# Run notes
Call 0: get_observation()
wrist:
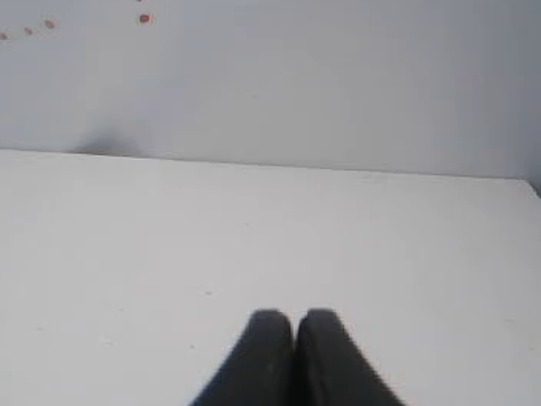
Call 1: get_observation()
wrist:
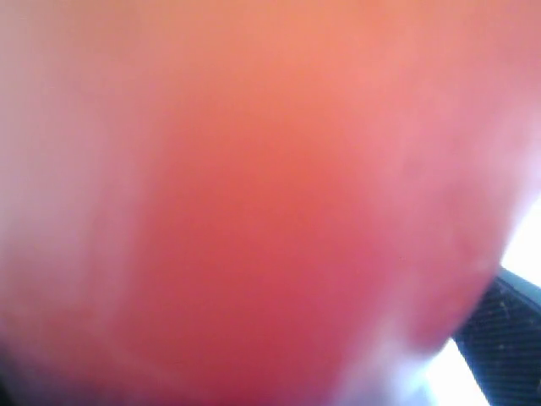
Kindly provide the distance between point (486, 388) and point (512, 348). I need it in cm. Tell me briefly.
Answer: The direct distance between point (486, 388) and point (512, 348) works out to 1.3 centimetres.
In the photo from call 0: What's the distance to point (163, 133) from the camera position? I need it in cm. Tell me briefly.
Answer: Point (163, 133) sits 72.4 centimetres from the camera.
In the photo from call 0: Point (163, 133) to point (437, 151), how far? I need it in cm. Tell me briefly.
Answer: Point (437, 151) lies at a distance from point (163, 133) of about 26.1 centimetres.
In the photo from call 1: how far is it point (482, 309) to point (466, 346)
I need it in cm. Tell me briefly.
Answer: Measured in 3D, the distance from point (482, 309) to point (466, 346) is 1.0 centimetres.
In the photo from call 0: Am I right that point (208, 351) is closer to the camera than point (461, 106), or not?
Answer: Yes.
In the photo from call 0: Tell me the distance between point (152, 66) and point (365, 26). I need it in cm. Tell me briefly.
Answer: The segment joining point (152, 66) and point (365, 26) has a length of 19.5 centimetres.
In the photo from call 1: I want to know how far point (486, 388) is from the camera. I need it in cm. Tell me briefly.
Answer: Relative to the camera, point (486, 388) sits at a depth of 8.0 centimetres.
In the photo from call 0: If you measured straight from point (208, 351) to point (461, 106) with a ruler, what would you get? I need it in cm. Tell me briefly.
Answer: The real-world distance between point (208, 351) and point (461, 106) is approximately 35.8 centimetres.
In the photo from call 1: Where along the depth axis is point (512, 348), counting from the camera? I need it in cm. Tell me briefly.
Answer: The camera is separated from point (512, 348) by 7.2 centimetres.
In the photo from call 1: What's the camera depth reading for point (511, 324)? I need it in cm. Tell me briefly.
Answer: From the lens, point (511, 324) is about 7.6 centimetres away.
